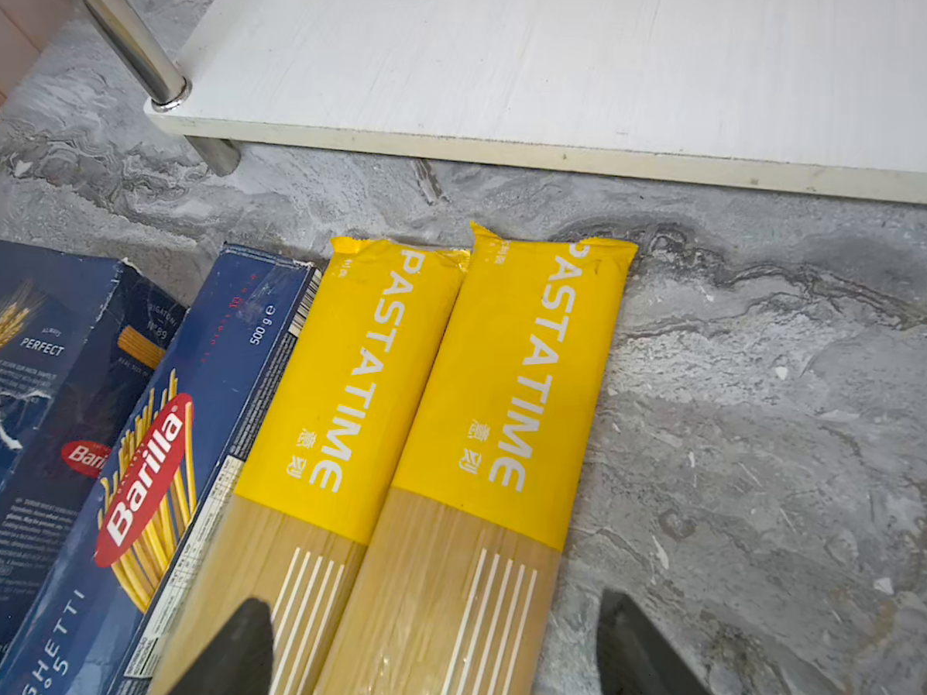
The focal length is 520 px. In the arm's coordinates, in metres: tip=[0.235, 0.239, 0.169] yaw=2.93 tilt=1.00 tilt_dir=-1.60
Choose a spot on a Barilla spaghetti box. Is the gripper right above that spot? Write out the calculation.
Barilla spaghetti box: at (139, 517)
Going straight down, the gripper lands at: (530, 639)
Offset right in the image ≈ -0.183 m
Offset up in the image ≈ 0.048 m
Image right, in the arm's axes = (cos(yaw), sin(yaw)) = (cos(2.93), sin(2.93)) = (-0.978, 0.210)
Image up, in the arm's axes = (-sin(yaw), cos(yaw)) = (-0.210, -0.978)
Move = offset right × image right + offset up × image up = -0.183 × (-0.978, 0.210) + 0.048 × (-0.210, -0.978) = (0.169, -0.085) m
Target = tip + move = (0.235, 0.239) + (0.169, -0.085) = (0.404, 0.154) m
Distance to move = √(0.169² + (-0.085)²) = 0.189 m
Lined up (within 0.02 m)? 0.189 ≥ 0.02, so no
